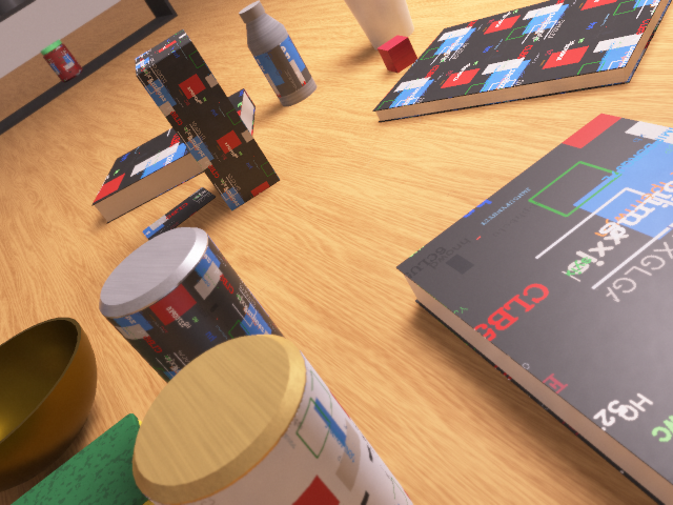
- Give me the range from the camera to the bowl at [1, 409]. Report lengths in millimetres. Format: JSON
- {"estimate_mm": 514}
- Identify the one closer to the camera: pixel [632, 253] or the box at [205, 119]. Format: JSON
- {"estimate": "pixel [632, 253]"}
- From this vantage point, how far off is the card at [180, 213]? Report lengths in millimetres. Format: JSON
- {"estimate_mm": 720}
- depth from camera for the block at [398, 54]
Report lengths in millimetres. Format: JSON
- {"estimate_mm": 721}
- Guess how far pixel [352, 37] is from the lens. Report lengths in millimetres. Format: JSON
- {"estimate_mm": 935}
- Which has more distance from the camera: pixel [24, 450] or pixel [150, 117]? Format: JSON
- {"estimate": "pixel [150, 117]"}
